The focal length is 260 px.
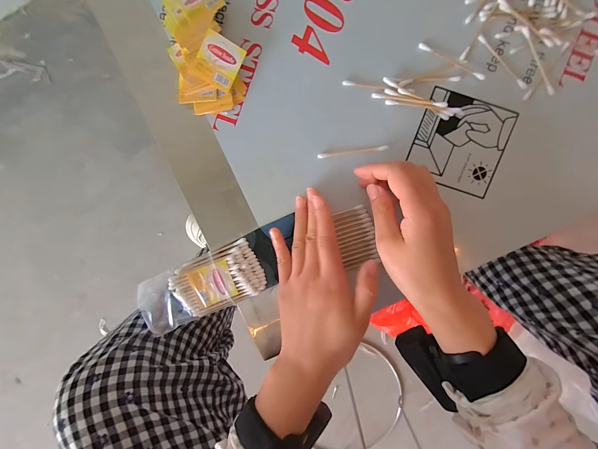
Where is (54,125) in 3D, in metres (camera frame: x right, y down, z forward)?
(-0.670, -0.272, 0.715)

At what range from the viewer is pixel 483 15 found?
0.26m

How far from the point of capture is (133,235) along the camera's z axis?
72.7 cm

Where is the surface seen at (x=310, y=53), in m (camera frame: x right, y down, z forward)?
(0.012, -0.174, 0.267)

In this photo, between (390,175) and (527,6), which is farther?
(527,6)

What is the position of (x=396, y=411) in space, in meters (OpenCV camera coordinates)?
(0.274, 0.525, 0.733)

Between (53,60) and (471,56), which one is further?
(53,60)

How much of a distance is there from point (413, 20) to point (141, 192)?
728mm

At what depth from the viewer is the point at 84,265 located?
76.2cm

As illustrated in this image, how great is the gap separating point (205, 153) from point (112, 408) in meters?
0.26

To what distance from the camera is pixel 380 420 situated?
0.73 m

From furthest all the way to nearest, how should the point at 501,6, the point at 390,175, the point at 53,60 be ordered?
1. the point at 53,60
2. the point at 501,6
3. the point at 390,175

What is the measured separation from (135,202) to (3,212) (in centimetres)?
44.3

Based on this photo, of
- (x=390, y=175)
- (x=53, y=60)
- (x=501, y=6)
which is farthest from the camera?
(x=53, y=60)

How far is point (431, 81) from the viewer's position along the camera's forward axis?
0.858ft

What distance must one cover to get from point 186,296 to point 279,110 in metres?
0.22

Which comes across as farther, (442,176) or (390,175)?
(442,176)

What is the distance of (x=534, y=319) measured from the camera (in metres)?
0.28

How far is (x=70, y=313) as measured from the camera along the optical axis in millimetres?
776

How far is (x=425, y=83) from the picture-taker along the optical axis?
10.30 inches

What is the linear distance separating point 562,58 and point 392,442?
0.89 meters

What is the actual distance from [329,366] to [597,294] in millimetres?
267

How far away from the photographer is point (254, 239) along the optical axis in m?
0.28
